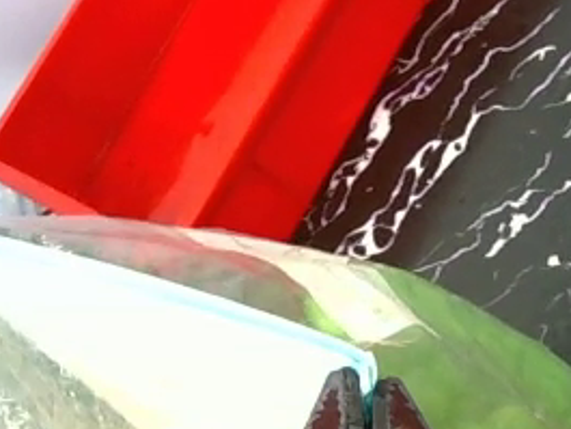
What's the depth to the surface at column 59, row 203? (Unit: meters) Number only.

0.543

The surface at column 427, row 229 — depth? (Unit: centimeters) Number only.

43.0

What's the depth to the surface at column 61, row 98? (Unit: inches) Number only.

26.2

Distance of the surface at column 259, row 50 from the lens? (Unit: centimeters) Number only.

63.2

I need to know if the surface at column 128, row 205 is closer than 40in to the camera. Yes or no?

yes

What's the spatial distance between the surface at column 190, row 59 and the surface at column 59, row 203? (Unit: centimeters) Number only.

19.2

